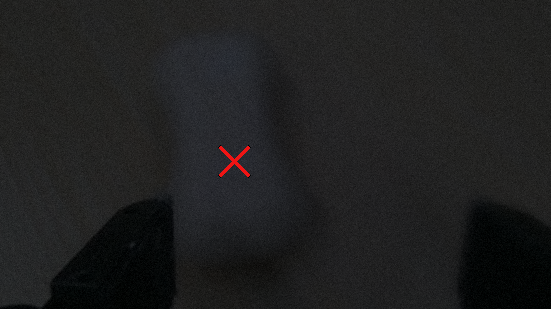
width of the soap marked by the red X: 39 mm.
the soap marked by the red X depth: 154 mm.
